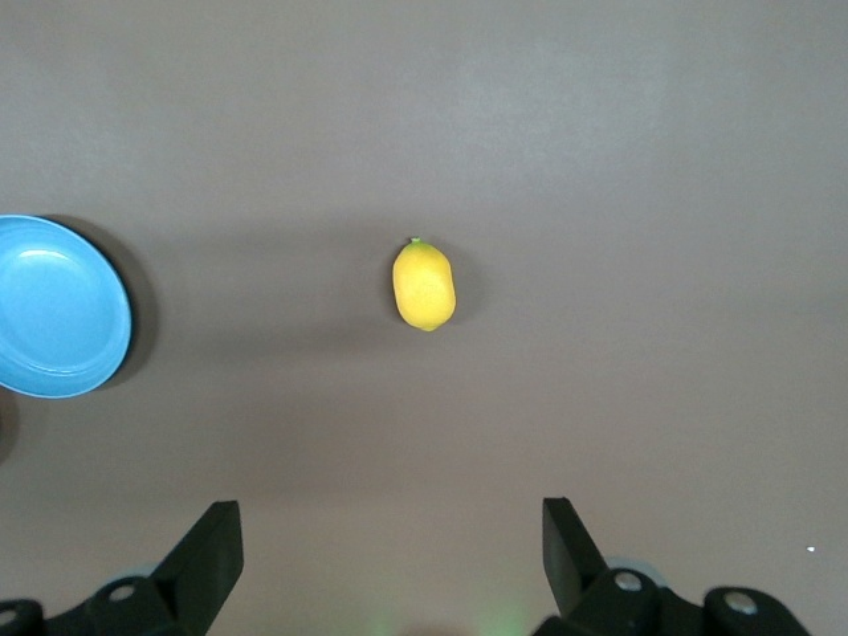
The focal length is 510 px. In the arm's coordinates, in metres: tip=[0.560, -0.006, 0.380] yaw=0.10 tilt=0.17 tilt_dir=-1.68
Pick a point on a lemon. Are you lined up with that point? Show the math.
Lemon: pixel (425, 297)
Spot straight below the gripper: (424, 285)
Gap right in the picture ~ 0.001 m
Gap up in the picture ~ -0.012 m
Picture right, in the arm's axes = (cos(yaw), sin(yaw)) = (cos(0.10), sin(0.10)) = (0.995, 0.100)
Picture up, in the arm's axes = (-sin(yaw), cos(yaw)) = (-0.100, 0.995)
Move = gap right * picture right + gap up * picture up = 0.001 * (0.995, 0.100) + (-0.012) * (-0.100, 0.995) = (0.002, -0.012) m
New position = tip + move = (0.560, -0.006) + (0.002, -0.012) = (0.562, -0.018) m
Length of the move = sqrt(0.002**2 + (-0.012)**2) = 0.012 m
Lined up (within 0.02 m)? 0.012 < 0.02, so yes
